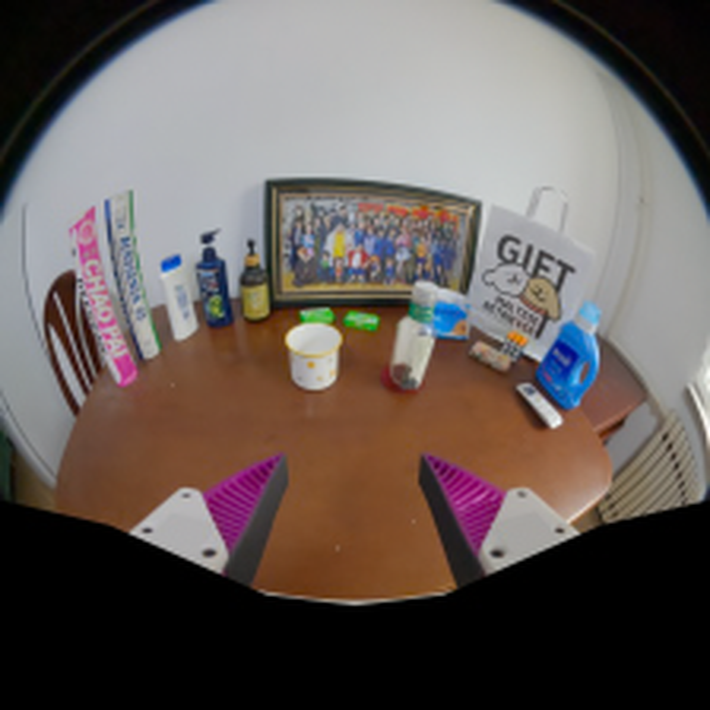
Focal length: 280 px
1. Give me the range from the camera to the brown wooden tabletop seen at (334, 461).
Looks like 38.5 centimeters.
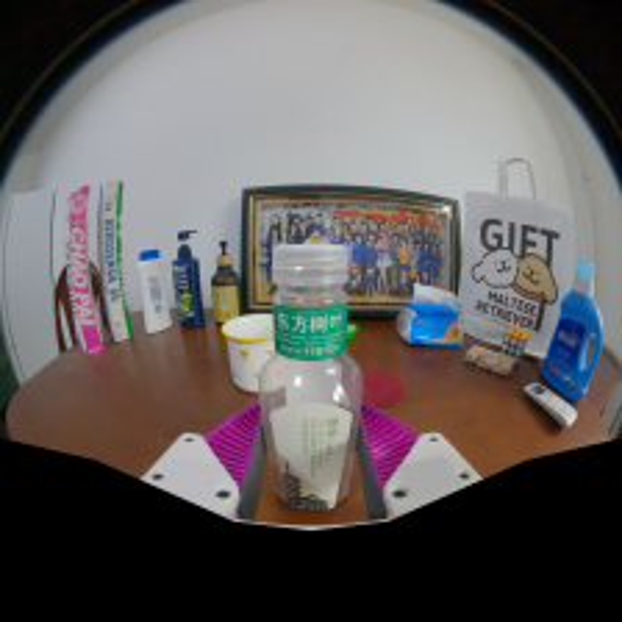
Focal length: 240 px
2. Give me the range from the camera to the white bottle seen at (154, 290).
Looks like 48.7 centimeters.
